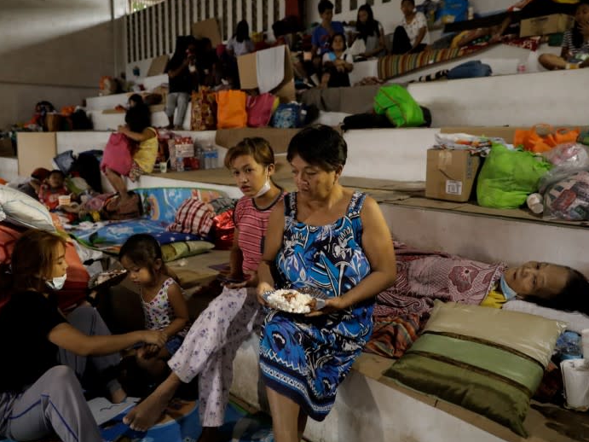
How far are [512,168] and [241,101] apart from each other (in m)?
3.65

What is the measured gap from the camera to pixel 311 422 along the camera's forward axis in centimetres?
187

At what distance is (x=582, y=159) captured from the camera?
2.82 metres

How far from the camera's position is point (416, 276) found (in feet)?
8.38

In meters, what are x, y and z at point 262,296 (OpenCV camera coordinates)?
(-0.10, 0.24, 1.61)

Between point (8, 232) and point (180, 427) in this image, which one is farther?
point (8, 232)

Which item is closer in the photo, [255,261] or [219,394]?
[219,394]

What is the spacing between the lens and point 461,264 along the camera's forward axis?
248cm

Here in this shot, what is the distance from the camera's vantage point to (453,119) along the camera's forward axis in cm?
441

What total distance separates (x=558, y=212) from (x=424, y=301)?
2.78 ft

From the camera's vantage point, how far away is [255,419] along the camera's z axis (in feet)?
6.65

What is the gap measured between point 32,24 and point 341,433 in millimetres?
11768

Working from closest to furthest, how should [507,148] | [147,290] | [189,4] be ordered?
[147,290]
[507,148]
[189,4]

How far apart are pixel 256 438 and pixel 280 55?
15.4ft

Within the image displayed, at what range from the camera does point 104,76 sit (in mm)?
11897

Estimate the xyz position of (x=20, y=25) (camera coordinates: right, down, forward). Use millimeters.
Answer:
(-5768, -4125, 10640)

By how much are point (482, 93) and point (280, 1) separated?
5.43 metres

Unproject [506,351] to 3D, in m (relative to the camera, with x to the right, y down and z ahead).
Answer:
(0.72, 0.44, 1.69)

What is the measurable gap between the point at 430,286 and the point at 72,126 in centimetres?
814

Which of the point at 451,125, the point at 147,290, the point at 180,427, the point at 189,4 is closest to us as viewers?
the point at 180,427

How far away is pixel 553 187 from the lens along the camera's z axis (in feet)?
8.56

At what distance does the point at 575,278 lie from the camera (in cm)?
215

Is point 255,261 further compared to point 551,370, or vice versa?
point 255,261
